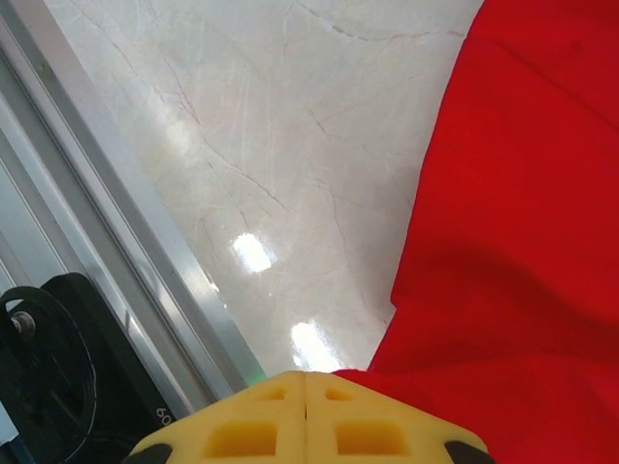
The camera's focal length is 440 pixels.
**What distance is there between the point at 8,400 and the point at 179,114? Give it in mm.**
161 mm

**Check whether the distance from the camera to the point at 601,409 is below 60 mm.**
No

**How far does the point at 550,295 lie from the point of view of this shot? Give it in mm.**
144 mm

